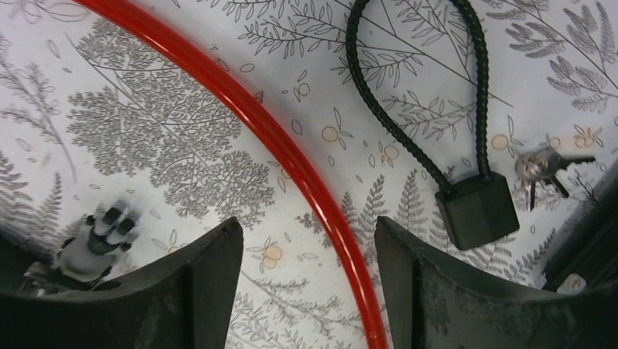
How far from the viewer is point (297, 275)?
207 mm

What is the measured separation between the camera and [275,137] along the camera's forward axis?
172 mm

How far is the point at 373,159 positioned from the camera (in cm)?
18.1

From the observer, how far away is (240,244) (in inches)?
5.40

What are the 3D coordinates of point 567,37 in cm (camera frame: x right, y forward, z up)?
(12.1, 15.7, 6.4)

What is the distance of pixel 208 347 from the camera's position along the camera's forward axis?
0.096 meters

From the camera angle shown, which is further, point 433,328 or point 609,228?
point 609,228

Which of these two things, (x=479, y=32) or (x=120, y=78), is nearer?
(x=479, y=32)

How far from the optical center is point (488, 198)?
0.166 metres

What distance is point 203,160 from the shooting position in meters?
0.187

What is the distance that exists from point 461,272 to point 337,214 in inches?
4.04

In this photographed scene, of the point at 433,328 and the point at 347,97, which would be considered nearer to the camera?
the point at 433,328

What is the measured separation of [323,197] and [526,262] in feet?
0.419

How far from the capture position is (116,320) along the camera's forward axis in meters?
0.052

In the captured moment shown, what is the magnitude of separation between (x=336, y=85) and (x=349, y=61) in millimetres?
14

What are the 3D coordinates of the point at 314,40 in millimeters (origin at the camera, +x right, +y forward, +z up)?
(2, 164, 65)

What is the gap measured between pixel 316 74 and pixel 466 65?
7.3 centimetres
